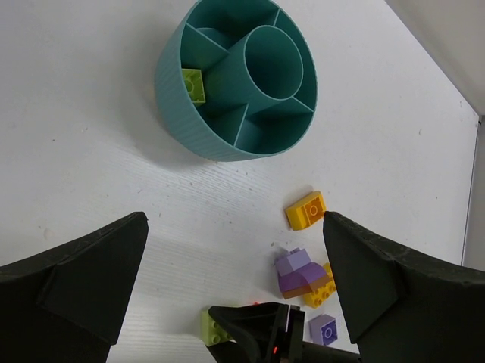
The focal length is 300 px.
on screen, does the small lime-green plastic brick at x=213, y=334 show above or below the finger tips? below
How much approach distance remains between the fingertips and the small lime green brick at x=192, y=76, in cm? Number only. 17.2
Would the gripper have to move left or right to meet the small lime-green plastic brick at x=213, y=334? left
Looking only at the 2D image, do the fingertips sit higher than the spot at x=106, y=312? yes
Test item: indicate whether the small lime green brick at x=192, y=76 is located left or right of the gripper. left
